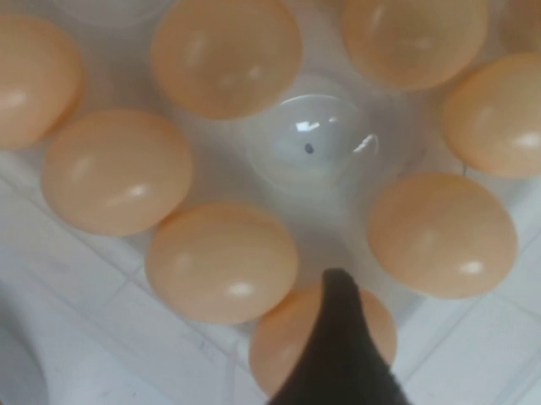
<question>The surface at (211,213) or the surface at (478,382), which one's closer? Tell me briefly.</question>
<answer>Looks like the surface at (211,213).</answer>
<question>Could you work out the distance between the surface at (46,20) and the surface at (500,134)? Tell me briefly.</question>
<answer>About 6.5 inches.</answer>
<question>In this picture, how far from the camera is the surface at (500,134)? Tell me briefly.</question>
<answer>Roughly 6.6 inches from the viewpoint.</answer>
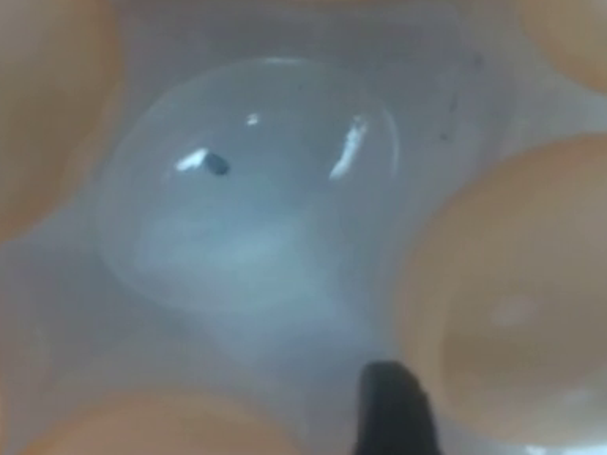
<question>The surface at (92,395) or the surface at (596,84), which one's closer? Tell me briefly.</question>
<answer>Looks like the surface at (596,84).</answer>
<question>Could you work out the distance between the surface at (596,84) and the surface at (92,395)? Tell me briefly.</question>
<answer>About 3.7 inches.</answer>
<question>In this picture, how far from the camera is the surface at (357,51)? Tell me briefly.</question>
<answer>Roughly 6.0 inches from the viewpoint.</answer>
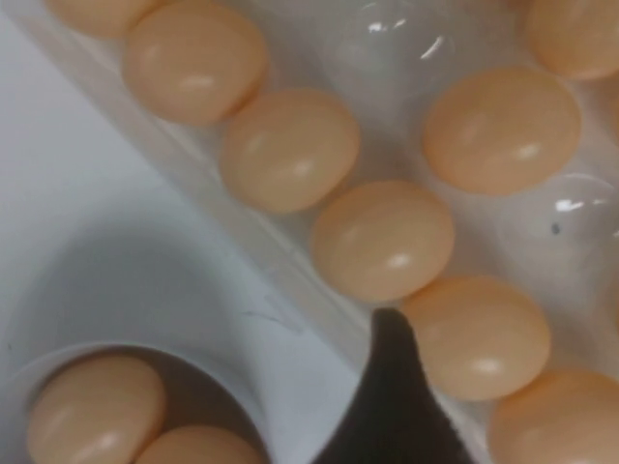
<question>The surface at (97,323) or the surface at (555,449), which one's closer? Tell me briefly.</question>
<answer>Looks like the surface at (555,449).</answer>
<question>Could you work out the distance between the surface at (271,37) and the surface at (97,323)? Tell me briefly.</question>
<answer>About 5.6 inches.</answer>
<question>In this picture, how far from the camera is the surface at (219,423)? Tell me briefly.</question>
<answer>Roughly 9.1 inches from the viewpoint.</answer>
